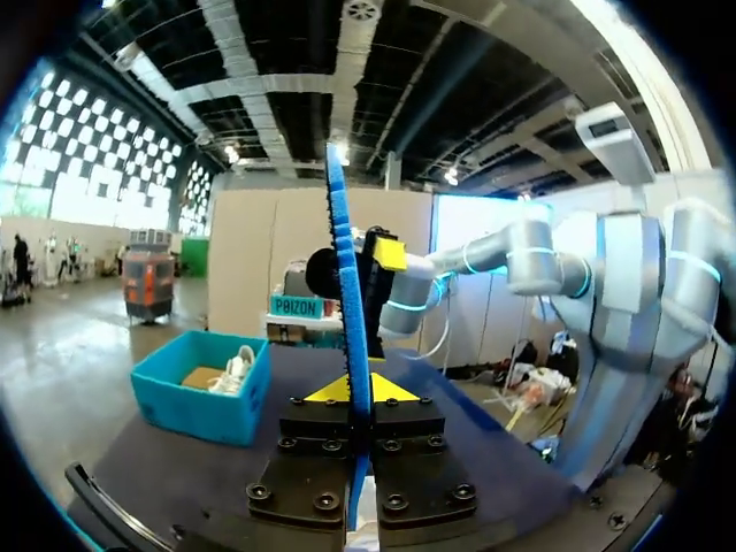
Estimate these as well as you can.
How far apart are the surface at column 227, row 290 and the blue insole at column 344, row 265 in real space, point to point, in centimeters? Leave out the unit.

274.6

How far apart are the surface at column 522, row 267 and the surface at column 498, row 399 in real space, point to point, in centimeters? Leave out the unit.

207.6

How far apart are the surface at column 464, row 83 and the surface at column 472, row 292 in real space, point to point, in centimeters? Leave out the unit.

363.4

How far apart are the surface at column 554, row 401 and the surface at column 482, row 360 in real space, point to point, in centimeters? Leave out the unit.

106.5

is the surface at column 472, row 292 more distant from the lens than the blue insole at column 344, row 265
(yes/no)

Yes.

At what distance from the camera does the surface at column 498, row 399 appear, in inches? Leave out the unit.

74.0

